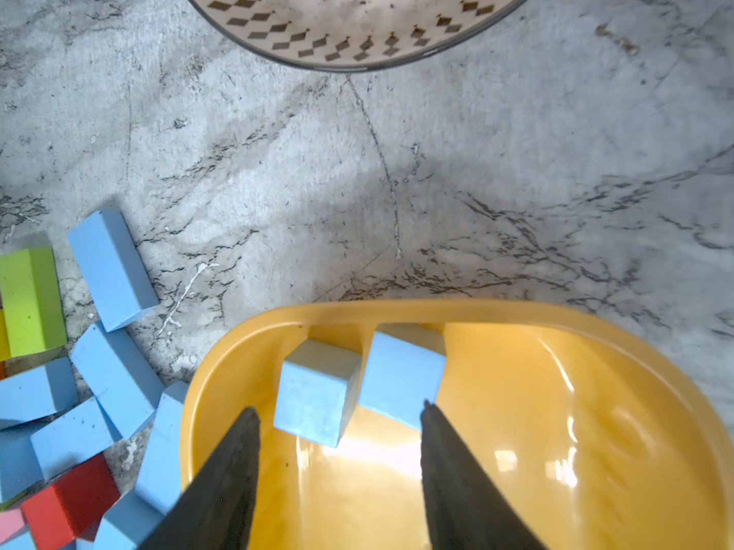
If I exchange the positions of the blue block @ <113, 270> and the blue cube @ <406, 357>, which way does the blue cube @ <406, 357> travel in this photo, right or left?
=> Left.
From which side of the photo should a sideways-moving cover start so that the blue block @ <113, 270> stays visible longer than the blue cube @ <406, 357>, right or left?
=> Right.
